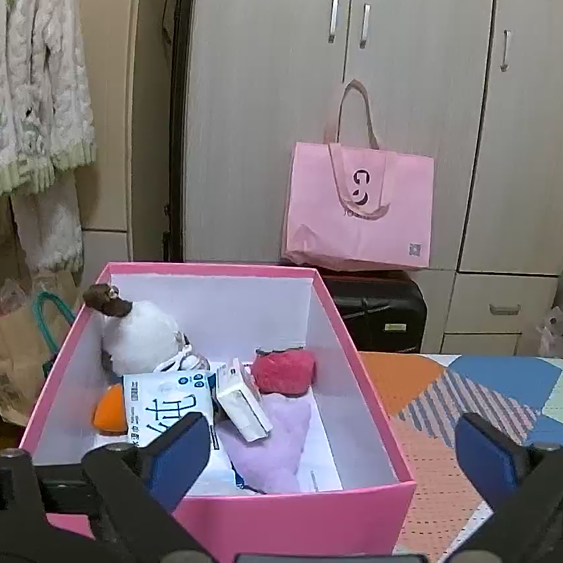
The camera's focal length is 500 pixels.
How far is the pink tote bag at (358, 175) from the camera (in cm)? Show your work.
Physical size ≈ 31.4 cm
Edge pixels: (291, 171), (433, 180)
Size in the image = √((433 − 291)² + (180 − 171)²) = 142 px
Distance from the camera = focal length × physical size ÷ size in the image = 500 × 31.4 ÷ 142 = 110.6 cm
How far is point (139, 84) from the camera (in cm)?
111.6
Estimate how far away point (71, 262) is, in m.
1.19
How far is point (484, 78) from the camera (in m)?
1.07
